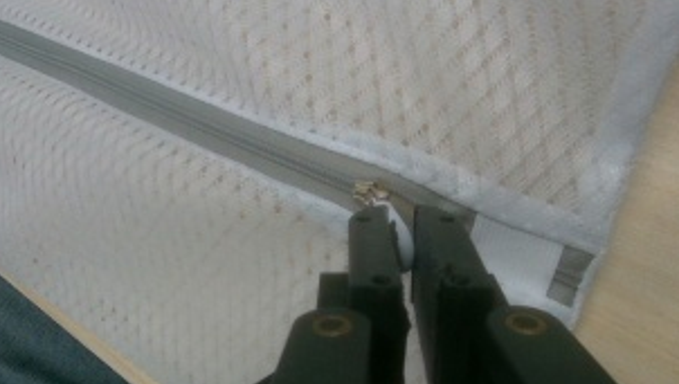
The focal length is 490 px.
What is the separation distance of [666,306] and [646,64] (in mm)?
66

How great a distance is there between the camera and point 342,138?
0.166m

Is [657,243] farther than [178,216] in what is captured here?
No

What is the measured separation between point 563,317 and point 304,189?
8.9 centimetres

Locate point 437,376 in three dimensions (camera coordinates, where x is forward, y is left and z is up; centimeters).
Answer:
(7.7, -1.6, -3.0)

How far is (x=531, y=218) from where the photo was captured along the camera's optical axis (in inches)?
5.48

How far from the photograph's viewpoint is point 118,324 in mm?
194

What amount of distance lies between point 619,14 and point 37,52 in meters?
0.241

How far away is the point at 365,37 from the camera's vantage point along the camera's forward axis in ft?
0.548

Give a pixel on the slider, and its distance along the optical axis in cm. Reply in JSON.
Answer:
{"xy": [369, 192], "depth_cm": 15.6}

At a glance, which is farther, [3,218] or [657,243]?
[3,218]

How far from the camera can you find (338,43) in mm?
171

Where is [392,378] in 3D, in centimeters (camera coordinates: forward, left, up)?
(7.8, -0.9, -3.0)

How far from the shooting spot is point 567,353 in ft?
0.203

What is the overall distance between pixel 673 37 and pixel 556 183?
1.94 inches

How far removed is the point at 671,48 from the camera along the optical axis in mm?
130

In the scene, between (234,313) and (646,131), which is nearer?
(646,131)

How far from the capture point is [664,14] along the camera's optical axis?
0.429 ft
